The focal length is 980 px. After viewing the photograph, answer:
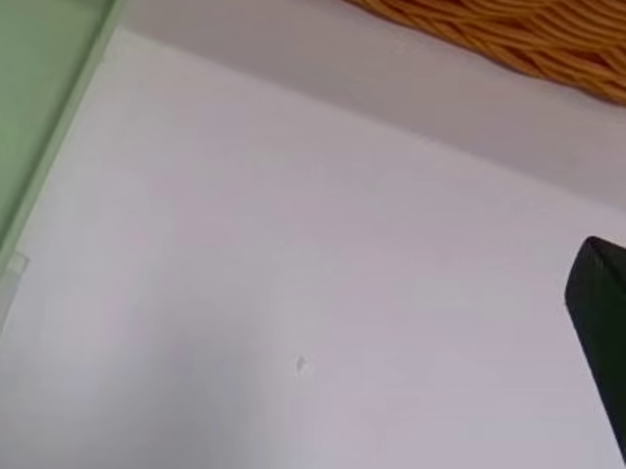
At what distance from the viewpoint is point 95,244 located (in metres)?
0.260

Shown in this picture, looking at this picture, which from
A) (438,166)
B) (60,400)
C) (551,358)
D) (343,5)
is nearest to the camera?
(60,400)

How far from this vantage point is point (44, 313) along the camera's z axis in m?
0.245

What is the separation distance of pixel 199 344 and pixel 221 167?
5.7 cm

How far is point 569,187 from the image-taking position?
0.323 metres

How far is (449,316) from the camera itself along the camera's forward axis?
0.936 feet

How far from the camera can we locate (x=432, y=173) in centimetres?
30.9

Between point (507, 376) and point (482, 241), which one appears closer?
point (507, 376)

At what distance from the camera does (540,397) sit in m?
0.282

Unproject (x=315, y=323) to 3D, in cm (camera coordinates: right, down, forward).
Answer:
(0.0, 2.4, 27.0)

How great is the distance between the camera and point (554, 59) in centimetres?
33.0

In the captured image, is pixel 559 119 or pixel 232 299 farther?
pixel 559 119

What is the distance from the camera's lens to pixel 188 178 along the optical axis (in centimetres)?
28.0

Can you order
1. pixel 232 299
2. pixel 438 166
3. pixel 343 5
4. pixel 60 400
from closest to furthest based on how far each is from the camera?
1. pixel 60 400
2. pixel 232 299
3. pixel 438 166
4. pixel 343 5

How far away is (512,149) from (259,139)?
0.081 m

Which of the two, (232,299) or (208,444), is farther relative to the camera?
(232,299)

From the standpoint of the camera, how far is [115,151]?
0.277 metres

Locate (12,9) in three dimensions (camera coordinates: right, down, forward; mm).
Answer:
(-90, -68, 288)

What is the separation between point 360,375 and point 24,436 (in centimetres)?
9.1

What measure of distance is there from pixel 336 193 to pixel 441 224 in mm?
32

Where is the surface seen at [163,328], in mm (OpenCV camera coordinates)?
(-39, 25, 254)

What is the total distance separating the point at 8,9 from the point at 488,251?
0.159 metres

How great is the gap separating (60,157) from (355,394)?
0.341ft
